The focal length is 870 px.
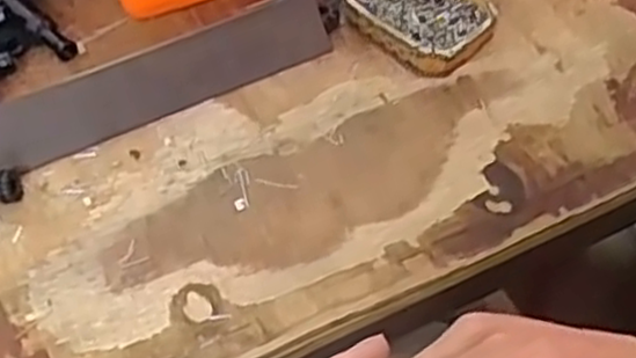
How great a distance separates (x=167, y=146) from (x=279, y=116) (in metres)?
0.065

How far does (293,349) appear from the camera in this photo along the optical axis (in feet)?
1.390

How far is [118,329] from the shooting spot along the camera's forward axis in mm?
431

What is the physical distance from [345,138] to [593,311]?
2.662 feet

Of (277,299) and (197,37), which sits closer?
(277,299)

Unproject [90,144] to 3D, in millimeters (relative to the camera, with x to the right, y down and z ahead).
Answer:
(-128, -19, 500)

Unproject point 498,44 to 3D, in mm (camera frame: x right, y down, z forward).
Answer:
(108, -80, 519)

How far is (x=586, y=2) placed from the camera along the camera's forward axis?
0.531 metres

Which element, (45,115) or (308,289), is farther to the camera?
(45,115)

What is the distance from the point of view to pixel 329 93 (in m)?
0.508

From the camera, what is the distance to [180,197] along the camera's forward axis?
0.477 meters

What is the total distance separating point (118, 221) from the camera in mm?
468

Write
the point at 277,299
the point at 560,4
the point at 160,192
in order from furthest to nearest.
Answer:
the point at 560,4 → the point at 160,192 → the point at 277,299

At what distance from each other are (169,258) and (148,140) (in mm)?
78

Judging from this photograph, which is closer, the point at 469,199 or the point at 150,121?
the point at 469,199

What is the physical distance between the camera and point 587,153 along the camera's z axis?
470 mm

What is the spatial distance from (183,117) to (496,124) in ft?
0.585

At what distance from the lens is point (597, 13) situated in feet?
1.725

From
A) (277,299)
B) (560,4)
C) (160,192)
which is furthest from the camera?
(560,4)

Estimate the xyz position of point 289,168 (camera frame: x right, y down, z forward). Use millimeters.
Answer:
(-16, -6, 482)

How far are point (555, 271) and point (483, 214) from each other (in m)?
0.776

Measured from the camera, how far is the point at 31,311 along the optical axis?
44.0 centimetres

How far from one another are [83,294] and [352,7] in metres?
0.225
